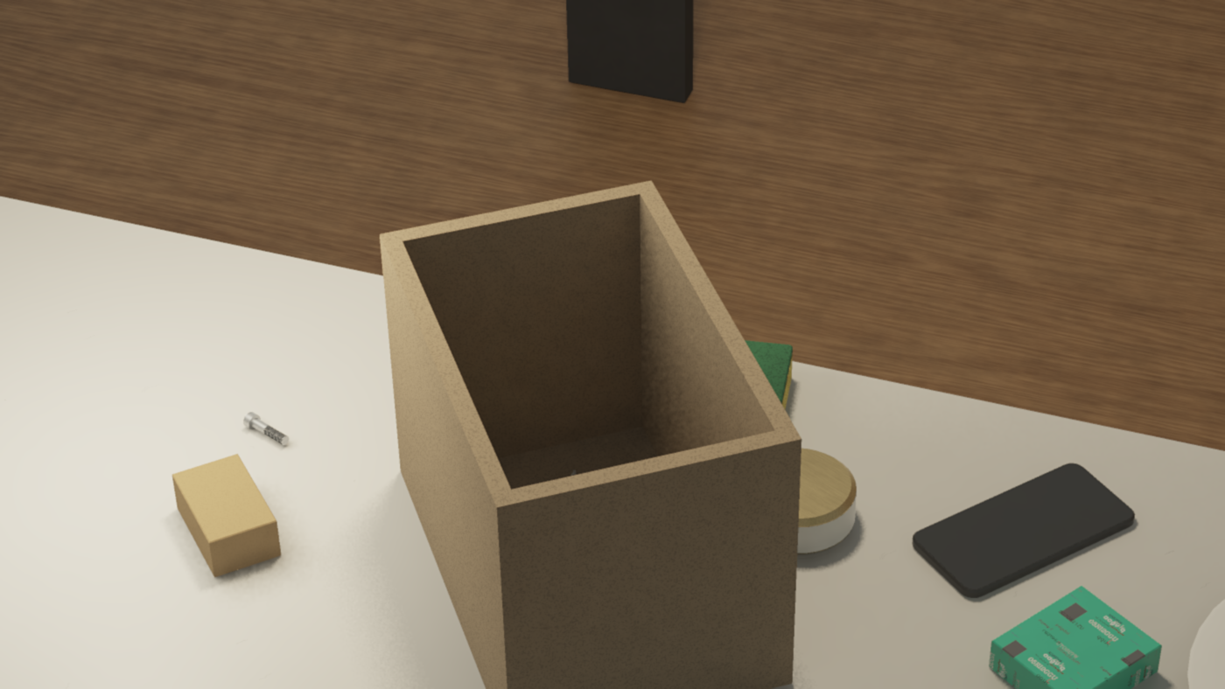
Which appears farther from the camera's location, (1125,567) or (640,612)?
(1125,567)

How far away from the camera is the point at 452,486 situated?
5.784 feet

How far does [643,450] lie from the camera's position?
1991mm

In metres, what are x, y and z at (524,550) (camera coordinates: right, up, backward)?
(-0.055, -0.129, -1.649)

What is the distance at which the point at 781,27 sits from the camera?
4037 mm

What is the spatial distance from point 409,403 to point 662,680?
0.906ft

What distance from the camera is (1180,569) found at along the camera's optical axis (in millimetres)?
1885

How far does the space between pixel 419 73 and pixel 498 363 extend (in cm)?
207.5

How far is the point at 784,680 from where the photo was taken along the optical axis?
1.799 metres

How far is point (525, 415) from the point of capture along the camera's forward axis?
6.461 ft

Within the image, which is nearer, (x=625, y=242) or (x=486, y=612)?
(x=486, y=612)

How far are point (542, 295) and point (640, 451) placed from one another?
161 millimetres

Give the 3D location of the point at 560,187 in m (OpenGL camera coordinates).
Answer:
(-0.073, 0.221, -3.714)

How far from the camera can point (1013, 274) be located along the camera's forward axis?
11.614 ft

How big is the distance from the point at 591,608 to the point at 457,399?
160 millimetres

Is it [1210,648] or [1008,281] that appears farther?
[1008,281]

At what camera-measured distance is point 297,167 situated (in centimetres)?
376.3
